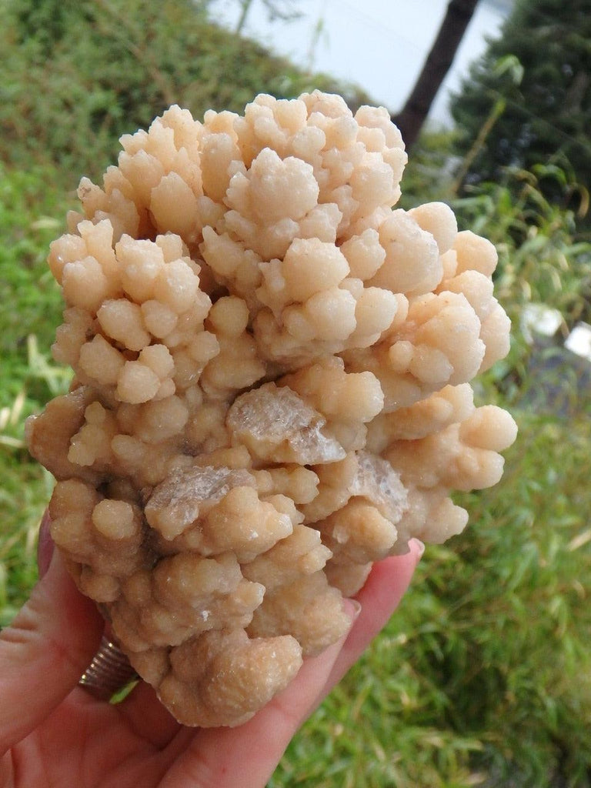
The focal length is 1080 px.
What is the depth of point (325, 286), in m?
0.214
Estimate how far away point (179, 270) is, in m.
0.212
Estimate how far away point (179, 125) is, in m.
0.231
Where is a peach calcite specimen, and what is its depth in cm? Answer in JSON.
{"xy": [259, 389], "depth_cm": 23.0}
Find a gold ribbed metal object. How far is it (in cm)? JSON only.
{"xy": [107, 670], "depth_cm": 28.1}
